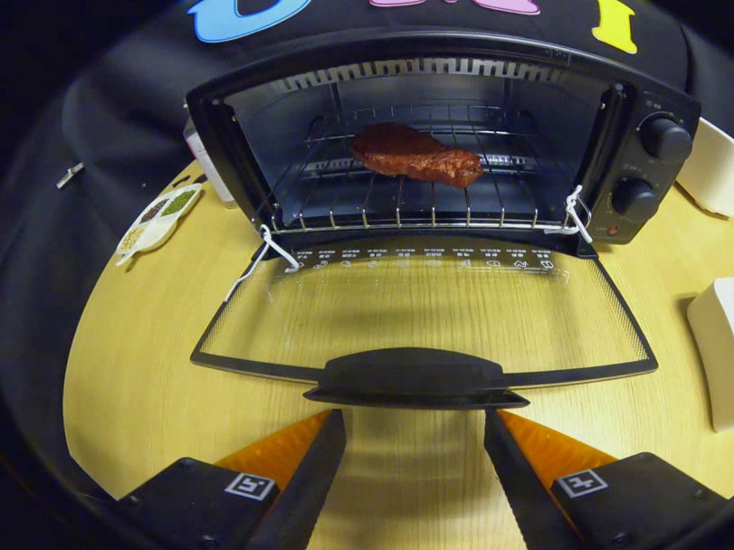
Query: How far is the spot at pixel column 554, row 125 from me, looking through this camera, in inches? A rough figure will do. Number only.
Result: 7
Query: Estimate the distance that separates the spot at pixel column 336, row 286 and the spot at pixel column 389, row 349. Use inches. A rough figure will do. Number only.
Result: 3
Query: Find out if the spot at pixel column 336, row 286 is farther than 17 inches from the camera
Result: No.
